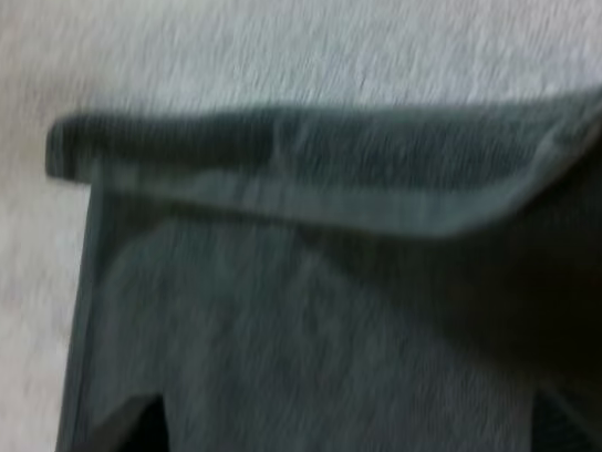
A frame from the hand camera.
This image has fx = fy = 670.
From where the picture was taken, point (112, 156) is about 37 centimeters away.
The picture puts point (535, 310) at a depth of 25 centimeters.
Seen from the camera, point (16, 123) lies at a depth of 44 centimeters.
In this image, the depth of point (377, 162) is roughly 28 centimeters.
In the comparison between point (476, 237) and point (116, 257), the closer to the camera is point (476, 237).
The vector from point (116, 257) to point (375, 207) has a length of 16 centimeters.
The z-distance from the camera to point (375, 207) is 28 centimeters.
